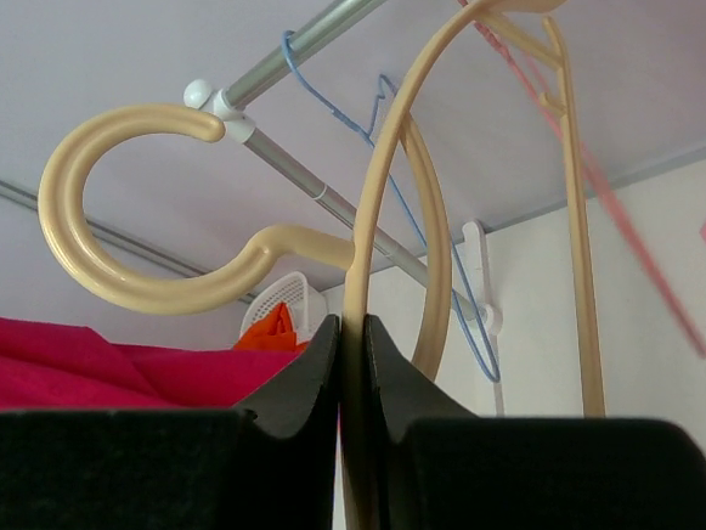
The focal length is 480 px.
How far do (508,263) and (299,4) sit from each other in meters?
0.482

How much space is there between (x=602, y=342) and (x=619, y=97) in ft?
0.996

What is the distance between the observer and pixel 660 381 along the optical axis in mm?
533

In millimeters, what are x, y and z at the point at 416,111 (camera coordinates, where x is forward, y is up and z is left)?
(622, 203, -83)

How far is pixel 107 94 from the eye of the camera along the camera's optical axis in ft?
2.168

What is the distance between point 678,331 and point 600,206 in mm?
214

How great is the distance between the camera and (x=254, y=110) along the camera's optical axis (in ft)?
2.147

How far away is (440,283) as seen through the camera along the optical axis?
0.153 m

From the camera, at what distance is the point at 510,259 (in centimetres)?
75.6

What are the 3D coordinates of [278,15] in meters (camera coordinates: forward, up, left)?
(0.529, 0.281, 0.083)

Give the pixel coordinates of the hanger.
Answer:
(371, 207)

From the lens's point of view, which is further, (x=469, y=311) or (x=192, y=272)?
(x=192, y=272)

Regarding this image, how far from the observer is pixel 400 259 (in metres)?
0.585

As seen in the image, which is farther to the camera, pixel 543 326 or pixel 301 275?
pixel 301 275

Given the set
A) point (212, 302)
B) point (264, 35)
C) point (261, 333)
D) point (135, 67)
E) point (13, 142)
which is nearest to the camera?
point (212, 302)

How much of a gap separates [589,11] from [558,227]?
322 mm

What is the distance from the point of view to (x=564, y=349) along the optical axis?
630mm

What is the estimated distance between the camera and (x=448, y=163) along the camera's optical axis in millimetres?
701
